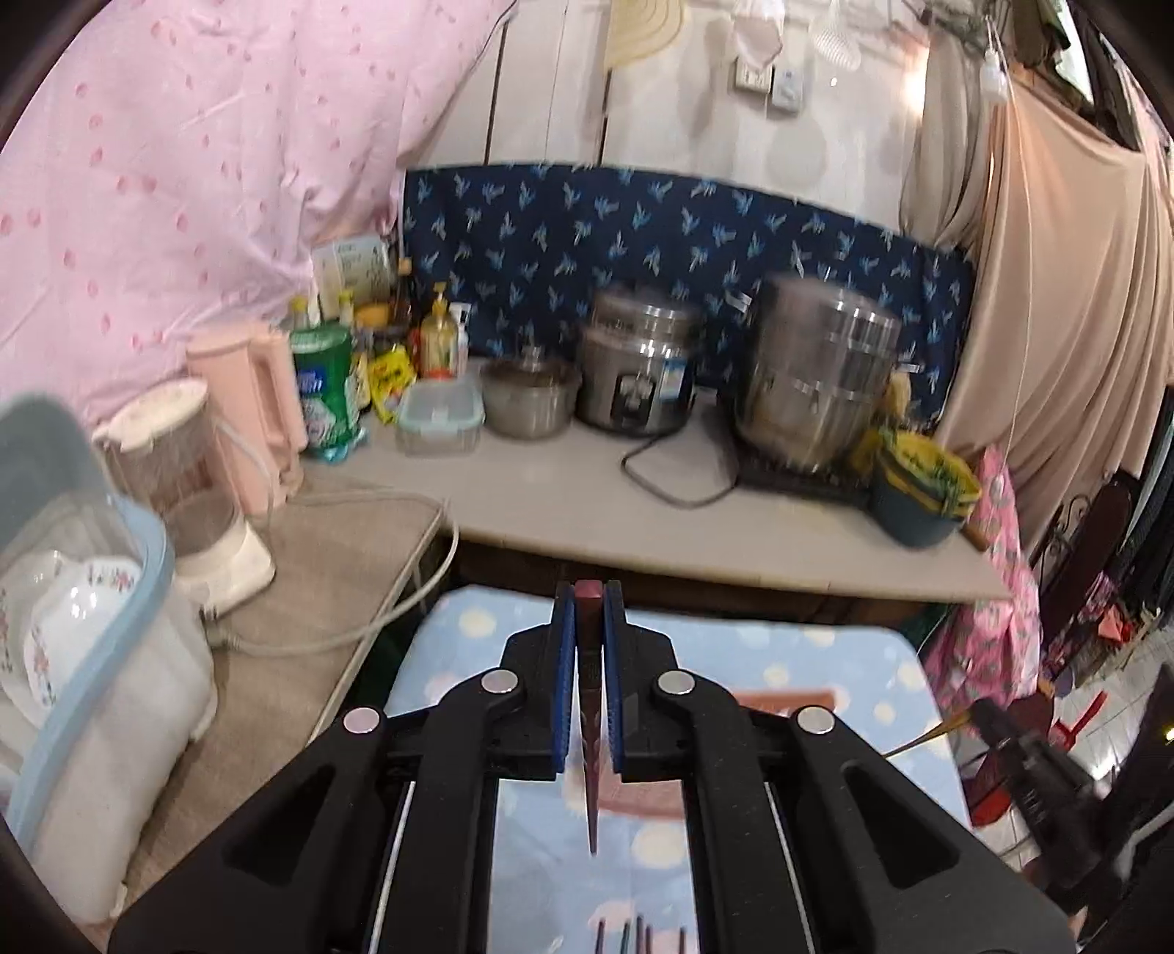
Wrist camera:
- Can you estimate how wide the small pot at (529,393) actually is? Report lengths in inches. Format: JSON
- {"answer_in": 6.7}
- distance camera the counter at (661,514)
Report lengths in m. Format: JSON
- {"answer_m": 0.685}
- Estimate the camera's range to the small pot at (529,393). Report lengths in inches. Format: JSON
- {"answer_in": 30.2}
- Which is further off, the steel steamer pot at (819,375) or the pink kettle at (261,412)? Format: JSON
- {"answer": "steel steamer pot"}
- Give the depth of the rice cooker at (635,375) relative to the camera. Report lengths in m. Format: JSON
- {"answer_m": 0.785}
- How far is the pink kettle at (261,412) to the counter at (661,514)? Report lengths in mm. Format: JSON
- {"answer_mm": 589}
